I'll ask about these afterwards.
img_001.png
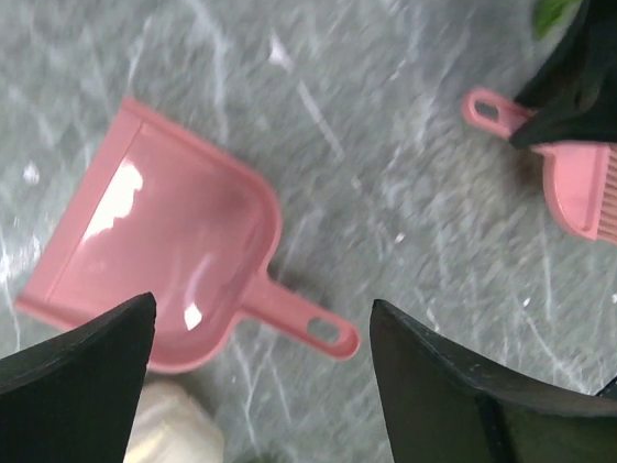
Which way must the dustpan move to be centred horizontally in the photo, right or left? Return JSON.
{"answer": "right"}
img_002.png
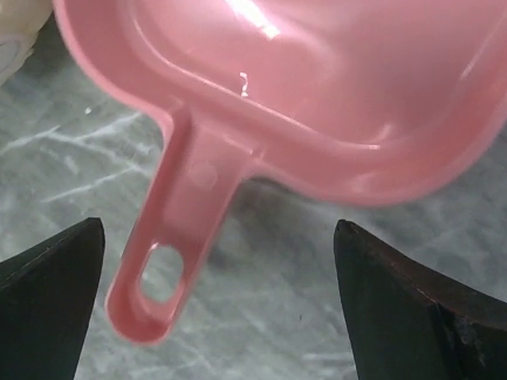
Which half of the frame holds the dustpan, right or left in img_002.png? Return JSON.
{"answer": "right"}
